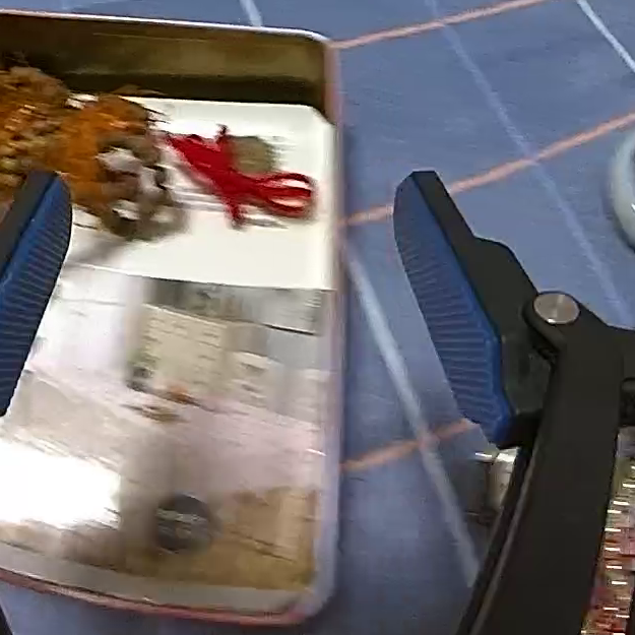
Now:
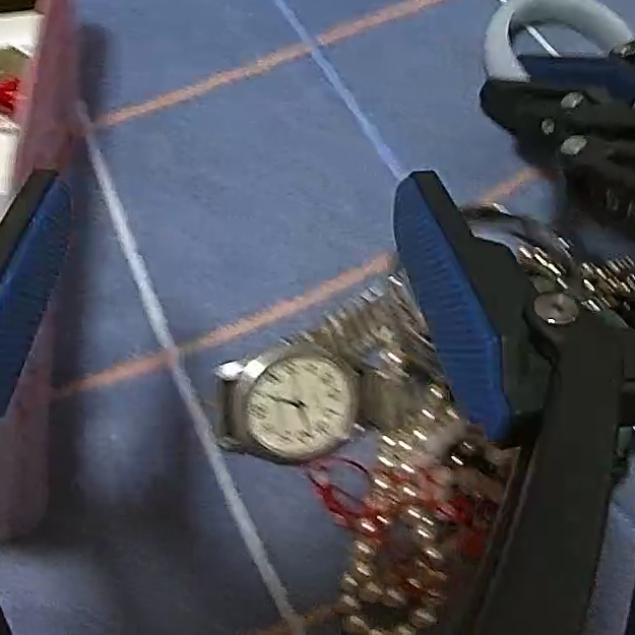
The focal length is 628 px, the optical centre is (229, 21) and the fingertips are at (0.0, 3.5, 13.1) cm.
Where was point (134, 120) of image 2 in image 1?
[381, 221]
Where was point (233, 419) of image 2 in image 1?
[487, 496]
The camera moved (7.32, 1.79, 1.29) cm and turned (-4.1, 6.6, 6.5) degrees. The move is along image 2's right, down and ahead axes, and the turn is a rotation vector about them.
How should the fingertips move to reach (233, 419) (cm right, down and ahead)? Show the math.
Match in image 1: (487, 496)
Lens distortion: too large to triangulate
Depth by eye ~ 14.1 cm
Right of the camera ~ 0.1 cm
Down from the camera ~ 10.4 cm
Offset = (right, down, depth) - fingertips = (0.1, 10.4, 14.1) - (0.0, 3.5, 13.1) = (0.1, 6.9, 1.0) cm
Would closing now pinch that exact spot? no
